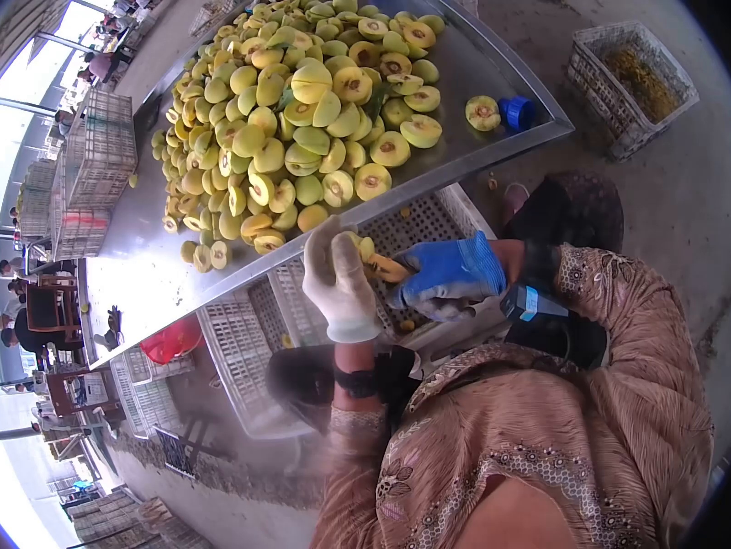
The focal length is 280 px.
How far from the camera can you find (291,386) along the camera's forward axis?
17.45 inches

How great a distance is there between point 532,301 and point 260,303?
948 mm

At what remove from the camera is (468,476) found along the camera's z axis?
189mm

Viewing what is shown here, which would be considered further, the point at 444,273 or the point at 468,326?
the point at 468,326

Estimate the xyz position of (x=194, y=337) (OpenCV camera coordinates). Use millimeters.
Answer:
(-647, 245, 910)

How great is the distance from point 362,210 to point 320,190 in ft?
0.33

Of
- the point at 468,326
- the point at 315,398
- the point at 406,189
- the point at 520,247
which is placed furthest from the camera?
the point at 468,326

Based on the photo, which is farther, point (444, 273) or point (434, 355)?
point (434, 355)

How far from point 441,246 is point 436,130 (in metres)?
0.23

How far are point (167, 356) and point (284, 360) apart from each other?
2.449 ft

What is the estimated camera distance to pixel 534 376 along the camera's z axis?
0.24 meters

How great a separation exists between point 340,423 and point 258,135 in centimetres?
43.8

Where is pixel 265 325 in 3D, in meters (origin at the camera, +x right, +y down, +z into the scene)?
(-0.370, 0.190, 0.984)

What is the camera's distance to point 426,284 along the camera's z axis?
0.863 feet

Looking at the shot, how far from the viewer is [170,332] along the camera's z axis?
0.80m

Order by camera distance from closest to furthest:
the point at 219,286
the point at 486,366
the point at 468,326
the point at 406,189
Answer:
1. the point at 486,366
2. the point at 406,189
3. the point at 219,286
4. the point at 468,326

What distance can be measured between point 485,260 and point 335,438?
0.28 meters

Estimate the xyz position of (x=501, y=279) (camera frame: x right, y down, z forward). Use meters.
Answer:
(0.133, 0.005, 0.251)

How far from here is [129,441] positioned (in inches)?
55.15

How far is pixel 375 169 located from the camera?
420 mm

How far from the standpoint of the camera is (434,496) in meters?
0.18

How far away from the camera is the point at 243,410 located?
0.72 meters
